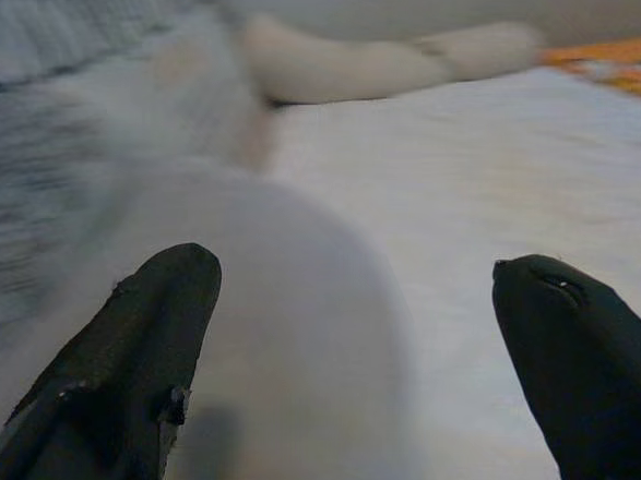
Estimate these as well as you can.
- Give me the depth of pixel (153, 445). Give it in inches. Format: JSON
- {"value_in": 2.8}
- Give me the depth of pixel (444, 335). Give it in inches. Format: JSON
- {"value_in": 15.8}
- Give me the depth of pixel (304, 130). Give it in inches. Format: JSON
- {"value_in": 35.6}
